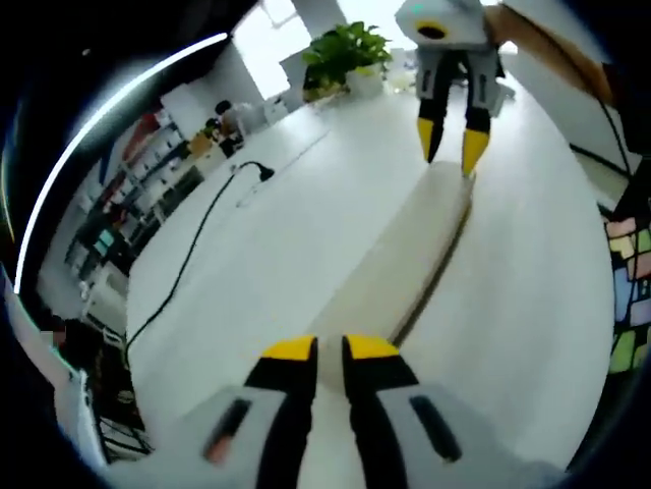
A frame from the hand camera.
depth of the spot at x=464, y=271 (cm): 15.1
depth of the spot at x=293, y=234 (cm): 27.1
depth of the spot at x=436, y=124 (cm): 16.9
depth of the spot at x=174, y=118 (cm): 297.9
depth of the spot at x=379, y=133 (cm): 39.1
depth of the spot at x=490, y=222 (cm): 16.6
